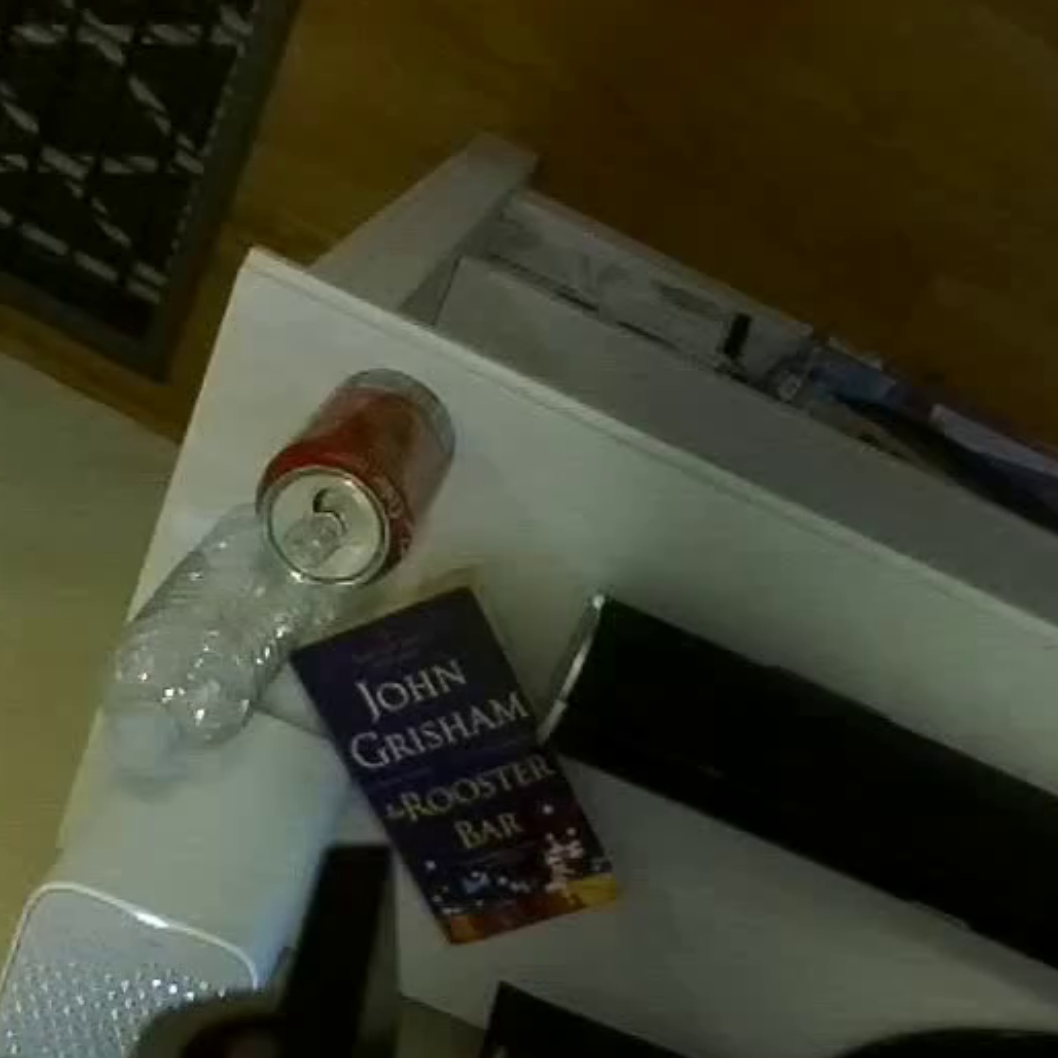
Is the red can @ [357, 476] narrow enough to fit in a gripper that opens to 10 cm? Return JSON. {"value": true}
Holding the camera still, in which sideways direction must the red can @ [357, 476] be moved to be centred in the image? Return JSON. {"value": "right"}
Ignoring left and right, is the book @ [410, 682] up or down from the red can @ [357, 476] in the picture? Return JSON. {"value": "down"}
